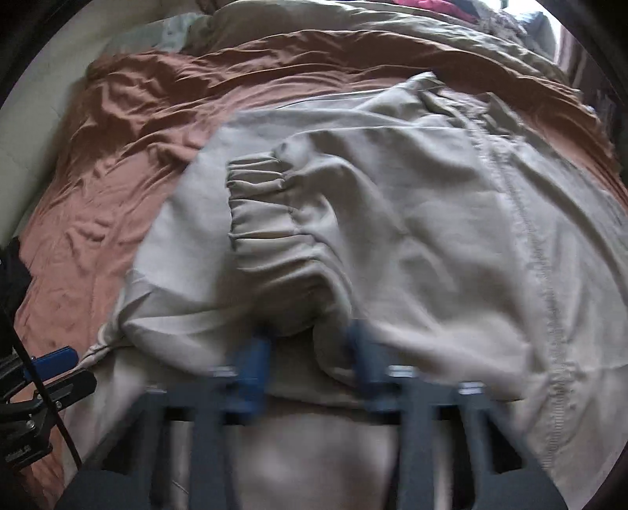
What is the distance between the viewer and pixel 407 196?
155 mm

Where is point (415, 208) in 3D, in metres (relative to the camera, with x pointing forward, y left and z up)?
(0.148, -0.068, 0.036)

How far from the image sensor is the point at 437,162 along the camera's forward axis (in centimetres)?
15.8

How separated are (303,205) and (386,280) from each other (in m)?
0.061

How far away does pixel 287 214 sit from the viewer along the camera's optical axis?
123 mm

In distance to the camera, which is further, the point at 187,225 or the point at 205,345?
the point at 187,225

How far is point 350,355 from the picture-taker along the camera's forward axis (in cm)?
10.2

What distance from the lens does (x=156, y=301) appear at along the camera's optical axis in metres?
0.131

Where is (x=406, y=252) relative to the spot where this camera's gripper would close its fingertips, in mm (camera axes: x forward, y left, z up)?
(8, -55, 43)

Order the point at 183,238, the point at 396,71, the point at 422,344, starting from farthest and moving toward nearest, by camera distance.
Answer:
the point at 396,71 > the point at 183,238 > the point at 422,344

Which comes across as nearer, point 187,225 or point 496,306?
point 496,306

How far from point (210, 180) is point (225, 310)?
0.126 metres

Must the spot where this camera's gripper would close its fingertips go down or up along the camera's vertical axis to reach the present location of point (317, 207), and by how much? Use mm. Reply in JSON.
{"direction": "up", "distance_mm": 67}

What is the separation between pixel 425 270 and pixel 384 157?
0.093m

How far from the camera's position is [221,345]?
4.63 inches

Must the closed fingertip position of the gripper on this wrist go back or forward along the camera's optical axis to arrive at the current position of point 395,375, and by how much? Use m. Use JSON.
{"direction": "back", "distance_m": 0.055}

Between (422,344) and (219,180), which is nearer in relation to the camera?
(422,344)

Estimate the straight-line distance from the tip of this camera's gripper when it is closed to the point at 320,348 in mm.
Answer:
22

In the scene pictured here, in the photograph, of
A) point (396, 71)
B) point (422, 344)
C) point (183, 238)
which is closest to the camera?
point (422, 344)

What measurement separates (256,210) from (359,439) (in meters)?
0.120

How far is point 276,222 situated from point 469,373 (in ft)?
0.402

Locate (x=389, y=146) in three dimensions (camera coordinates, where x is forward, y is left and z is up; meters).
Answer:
(0.170, -0.061, 0.091)

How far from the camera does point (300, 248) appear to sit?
109 millimetres

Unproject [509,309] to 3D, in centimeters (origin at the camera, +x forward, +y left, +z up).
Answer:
(10.8, -11.7, -2.7)

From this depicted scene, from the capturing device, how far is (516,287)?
4.28 inches

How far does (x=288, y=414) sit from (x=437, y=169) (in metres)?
0.185

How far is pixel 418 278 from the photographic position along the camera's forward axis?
0.129 m
